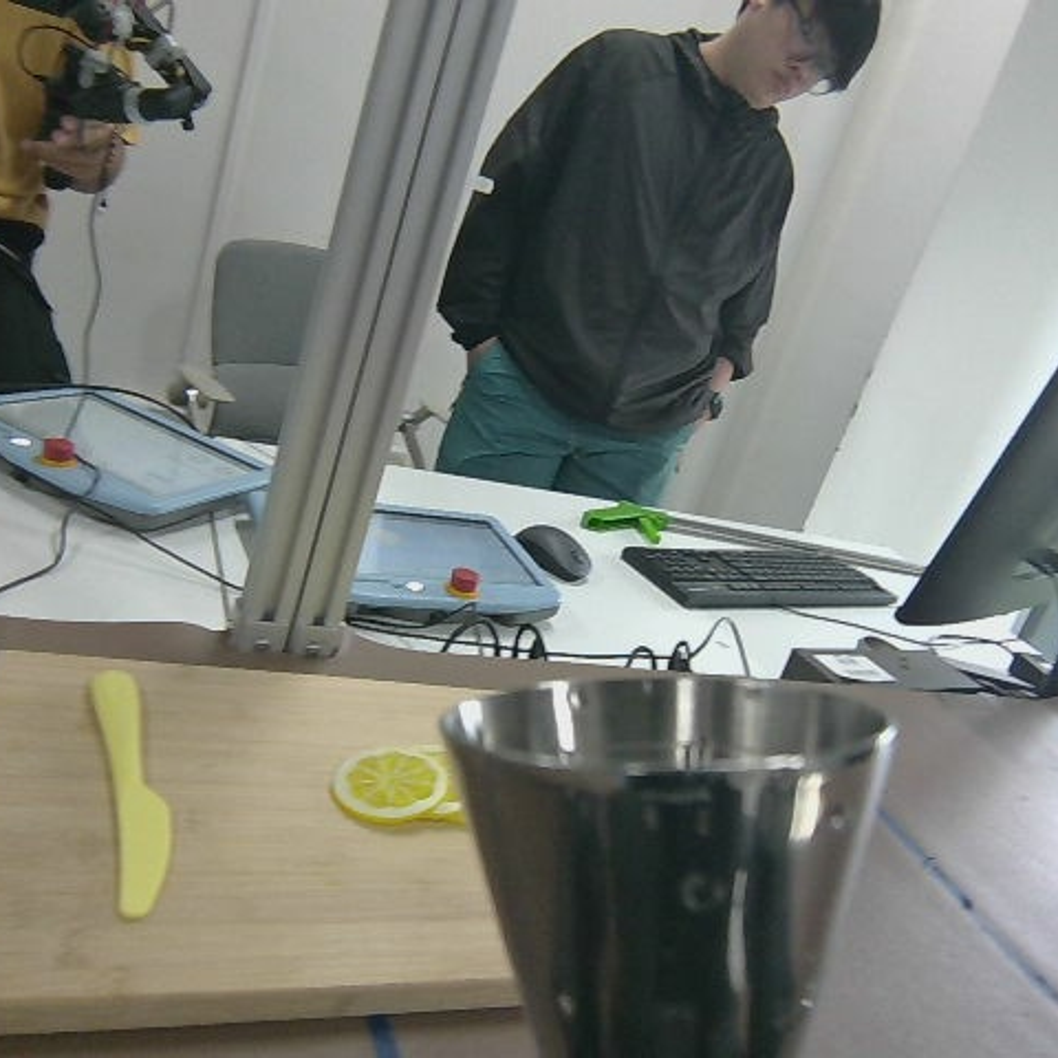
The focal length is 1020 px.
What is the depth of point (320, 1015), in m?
0.412
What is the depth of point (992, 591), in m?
1.122
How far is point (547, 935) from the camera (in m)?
0.209
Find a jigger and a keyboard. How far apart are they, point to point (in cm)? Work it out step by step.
Jigger: pixel (671, 876), depth ≈ 19.6 cm
Keyboard: pixel (710, 578), depth ≈ 132.5 cm
Offset in the image plane ≈ 16.1 cm
Depth offset = 132.5 - 19.6 = 112.9 cm
Straight-line distance = sqrt(offset in the image plane^2 + depth offset^2) = sqrt(16.1^2 + 112.9^2) = 114.0 cm
